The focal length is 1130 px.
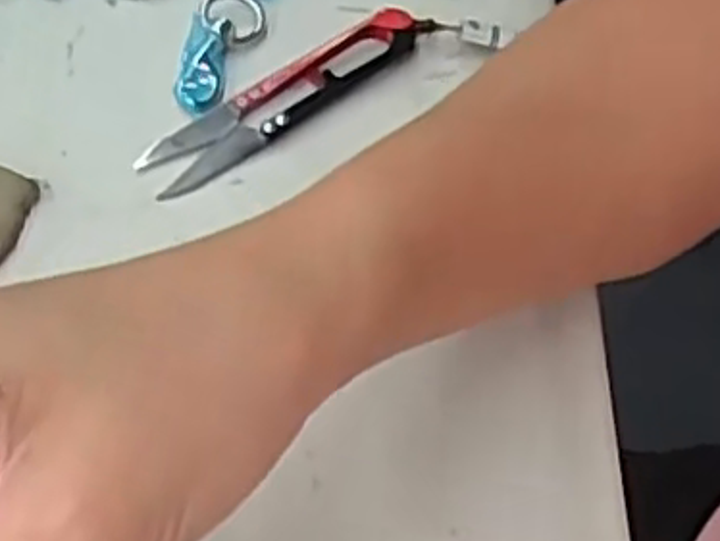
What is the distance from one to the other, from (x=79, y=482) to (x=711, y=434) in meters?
0.370

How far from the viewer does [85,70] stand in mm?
374

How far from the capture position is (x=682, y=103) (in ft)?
0.998

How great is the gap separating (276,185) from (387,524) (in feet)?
0.376

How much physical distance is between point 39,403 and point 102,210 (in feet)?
0.531

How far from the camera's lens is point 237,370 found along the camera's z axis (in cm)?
20.3

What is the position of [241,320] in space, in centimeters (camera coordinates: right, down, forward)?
(-2.2, 0.9, 20.6)

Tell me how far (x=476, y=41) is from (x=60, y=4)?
0.147m

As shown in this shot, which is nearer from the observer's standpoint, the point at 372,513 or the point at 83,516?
the point at 83,516

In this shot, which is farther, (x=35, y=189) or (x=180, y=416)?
(x=35, y=189)

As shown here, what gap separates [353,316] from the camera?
22.4cm

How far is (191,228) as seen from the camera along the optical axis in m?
0.346

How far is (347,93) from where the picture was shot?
368mm

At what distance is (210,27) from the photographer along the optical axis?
378 mm

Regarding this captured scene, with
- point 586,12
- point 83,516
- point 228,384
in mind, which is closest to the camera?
point 83,516

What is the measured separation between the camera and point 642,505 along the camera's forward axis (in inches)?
21.31

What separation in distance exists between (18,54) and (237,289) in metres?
0.209

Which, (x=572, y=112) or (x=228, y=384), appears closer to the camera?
(x=228, y=384)

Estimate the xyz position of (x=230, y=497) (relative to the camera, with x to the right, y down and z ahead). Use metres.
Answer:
(-0.023, 0.040, 0.199)

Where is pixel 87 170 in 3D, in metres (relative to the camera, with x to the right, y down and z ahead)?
(-0.086, -0.031, 0.349)

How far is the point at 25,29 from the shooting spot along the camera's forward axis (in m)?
0.384

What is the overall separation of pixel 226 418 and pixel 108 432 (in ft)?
0.076

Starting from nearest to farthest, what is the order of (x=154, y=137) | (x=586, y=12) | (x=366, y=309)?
(x=366, y=309), (x=586, y=12), (x=154, y=137)
